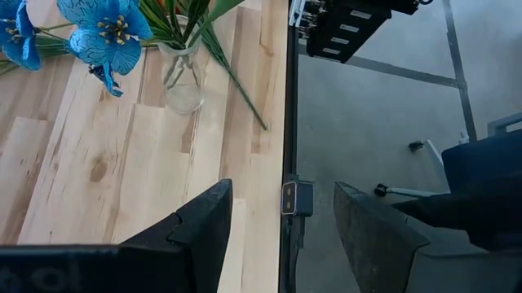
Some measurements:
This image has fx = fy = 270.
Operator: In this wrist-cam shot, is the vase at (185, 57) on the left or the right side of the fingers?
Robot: Left, as far as I can tell.
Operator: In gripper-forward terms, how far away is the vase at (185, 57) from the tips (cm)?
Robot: The vase at (185, 57): 19.9 centimeters.
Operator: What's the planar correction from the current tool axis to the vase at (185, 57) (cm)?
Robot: Move the gripper 9.3 centimeters left and 5.1 centimeters up.
